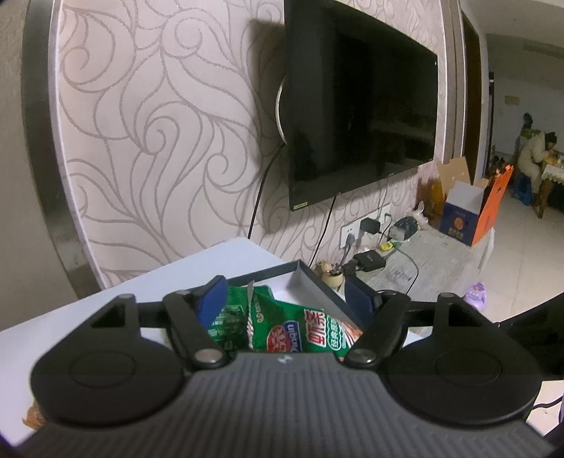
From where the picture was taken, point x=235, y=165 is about 55.0 cm away.
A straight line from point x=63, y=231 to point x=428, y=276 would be 107.3 cm long.
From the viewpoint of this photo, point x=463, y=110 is 134.9 cm away.
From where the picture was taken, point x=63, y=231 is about 30.3 cm away.
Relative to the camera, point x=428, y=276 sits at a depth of 86.2 cm.
